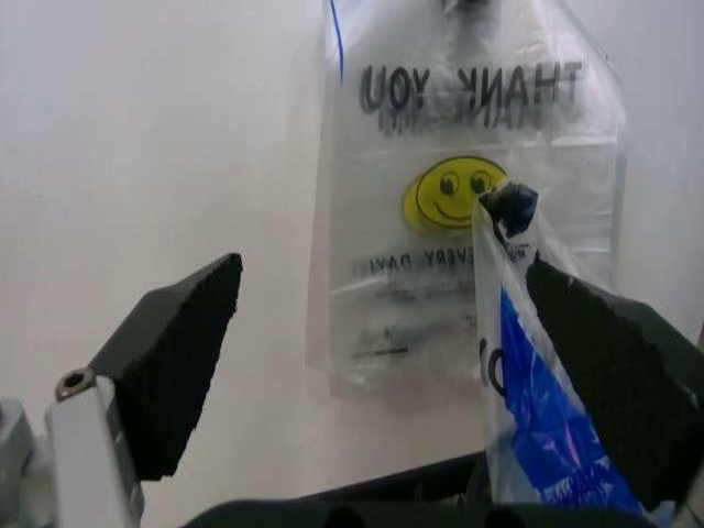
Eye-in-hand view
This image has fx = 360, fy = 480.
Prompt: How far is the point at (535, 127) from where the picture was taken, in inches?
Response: 15.0in.

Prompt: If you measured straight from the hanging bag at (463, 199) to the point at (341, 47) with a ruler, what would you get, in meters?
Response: 0.185m.

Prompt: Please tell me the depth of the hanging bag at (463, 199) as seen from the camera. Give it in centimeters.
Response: 40.2cm.

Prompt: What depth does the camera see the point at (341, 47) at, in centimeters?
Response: 31.4cm.

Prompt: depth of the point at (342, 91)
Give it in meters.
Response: 0.325m.

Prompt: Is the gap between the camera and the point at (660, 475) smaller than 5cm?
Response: No.

